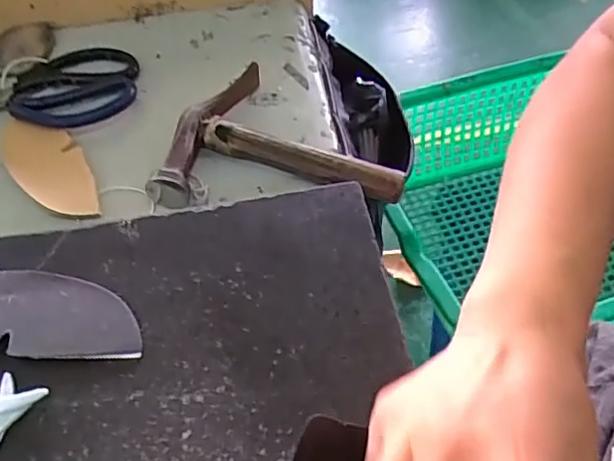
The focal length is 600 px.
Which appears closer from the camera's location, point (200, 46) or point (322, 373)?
point (322, 373)

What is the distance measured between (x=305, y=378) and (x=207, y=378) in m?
0.050

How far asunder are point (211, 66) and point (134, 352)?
0.304 m

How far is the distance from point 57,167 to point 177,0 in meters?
0.243

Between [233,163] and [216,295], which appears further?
[233,163]

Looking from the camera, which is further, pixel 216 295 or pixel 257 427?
pixel 216 295

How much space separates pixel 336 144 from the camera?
0.459 m

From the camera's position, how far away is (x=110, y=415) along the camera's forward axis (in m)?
0.295

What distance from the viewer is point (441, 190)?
82.3 cm

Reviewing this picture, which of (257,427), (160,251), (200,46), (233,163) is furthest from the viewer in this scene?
(200,46)

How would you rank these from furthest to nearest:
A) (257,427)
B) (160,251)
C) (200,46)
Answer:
(200,46)
(160,251)
(257,427)

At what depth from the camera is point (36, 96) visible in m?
0.495

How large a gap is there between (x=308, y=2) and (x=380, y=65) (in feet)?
4.722

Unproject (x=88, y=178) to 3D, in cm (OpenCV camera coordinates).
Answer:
(-16.0, -3.8, 43.3)

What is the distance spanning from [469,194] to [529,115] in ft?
1.598

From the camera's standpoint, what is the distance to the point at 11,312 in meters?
0.329

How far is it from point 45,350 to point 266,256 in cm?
13.0

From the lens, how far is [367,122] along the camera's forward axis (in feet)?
1.891

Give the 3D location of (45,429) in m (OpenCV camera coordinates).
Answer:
(-0.129, 0.098, 0.293)

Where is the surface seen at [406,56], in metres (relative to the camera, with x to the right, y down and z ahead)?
(0.310, -0.543, 1.877)

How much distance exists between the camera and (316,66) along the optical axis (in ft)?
1.733

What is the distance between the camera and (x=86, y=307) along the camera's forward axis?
33.2 cm

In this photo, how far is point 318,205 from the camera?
1.224 ft
